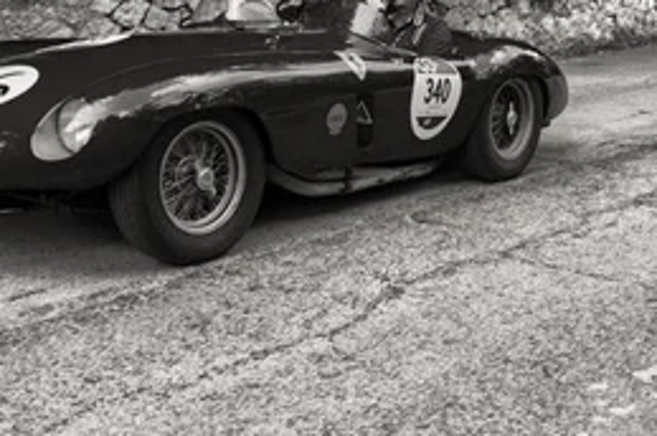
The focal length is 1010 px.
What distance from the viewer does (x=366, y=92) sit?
4.71 meters

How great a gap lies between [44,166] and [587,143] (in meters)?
4.21

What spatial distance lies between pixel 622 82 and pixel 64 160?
7.78m

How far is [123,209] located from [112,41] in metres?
1.07

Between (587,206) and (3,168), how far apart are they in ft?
9.44

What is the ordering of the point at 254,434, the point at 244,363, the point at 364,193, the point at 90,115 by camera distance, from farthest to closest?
the point at 364,193
the point at 90,115
the point at 244,363
the point at 254,434

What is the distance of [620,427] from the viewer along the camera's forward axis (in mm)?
2737

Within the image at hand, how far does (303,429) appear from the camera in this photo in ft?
9.08

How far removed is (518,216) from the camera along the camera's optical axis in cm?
500

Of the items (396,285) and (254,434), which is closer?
(254,434)

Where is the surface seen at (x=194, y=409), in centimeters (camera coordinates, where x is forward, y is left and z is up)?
(290, 38, -55)

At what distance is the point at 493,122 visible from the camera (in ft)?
18.7

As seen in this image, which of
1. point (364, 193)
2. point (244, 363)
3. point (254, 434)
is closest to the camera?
point (254, 434)

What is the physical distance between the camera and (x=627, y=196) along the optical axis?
17.6 ft

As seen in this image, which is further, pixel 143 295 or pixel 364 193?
pixel 364 193

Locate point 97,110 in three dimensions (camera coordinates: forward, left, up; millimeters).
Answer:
(3834, 840, 394)

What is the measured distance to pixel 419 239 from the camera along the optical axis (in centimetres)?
461

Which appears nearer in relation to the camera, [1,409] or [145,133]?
[1,409]

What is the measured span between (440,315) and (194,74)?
137 centimetres

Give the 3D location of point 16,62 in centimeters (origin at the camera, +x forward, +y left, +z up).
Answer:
(448, 131, 66)

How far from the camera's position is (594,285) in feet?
13.0

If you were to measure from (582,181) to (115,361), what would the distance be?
11.1ft

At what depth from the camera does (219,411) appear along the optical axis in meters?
2.89
